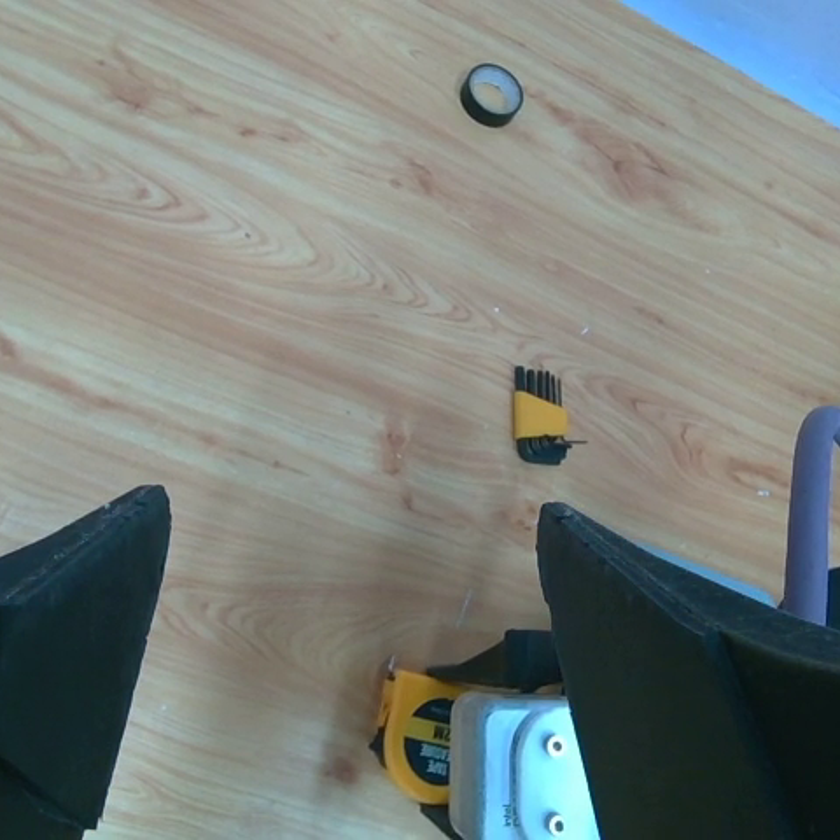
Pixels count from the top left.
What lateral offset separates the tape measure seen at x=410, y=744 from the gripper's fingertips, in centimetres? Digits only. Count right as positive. 2.8
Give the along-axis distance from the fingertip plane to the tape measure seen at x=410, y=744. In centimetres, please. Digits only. 1.2
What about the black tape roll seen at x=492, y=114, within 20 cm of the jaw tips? no
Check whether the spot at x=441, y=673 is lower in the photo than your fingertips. yes
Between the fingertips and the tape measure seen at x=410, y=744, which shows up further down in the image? the tape measure seen at x=410, y=744
